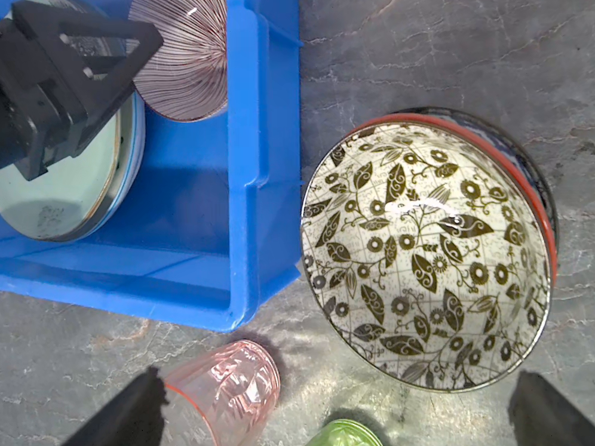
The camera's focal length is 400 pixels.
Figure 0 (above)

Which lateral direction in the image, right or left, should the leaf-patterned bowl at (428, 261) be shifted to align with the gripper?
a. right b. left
b
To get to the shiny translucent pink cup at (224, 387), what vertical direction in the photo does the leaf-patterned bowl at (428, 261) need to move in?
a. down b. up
a
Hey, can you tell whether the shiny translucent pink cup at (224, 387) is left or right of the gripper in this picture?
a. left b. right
a
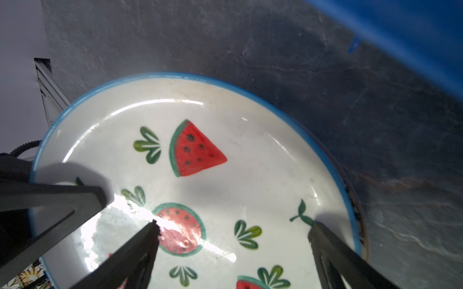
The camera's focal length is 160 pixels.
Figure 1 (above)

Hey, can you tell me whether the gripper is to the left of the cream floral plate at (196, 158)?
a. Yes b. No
b
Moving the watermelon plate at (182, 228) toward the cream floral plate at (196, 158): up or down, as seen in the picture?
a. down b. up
b
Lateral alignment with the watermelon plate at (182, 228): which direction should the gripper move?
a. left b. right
a
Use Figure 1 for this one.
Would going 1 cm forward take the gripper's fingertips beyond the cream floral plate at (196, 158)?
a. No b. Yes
a
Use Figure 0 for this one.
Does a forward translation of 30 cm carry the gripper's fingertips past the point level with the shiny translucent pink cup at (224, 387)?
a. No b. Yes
b
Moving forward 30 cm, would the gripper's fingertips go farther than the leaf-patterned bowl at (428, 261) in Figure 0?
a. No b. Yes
b
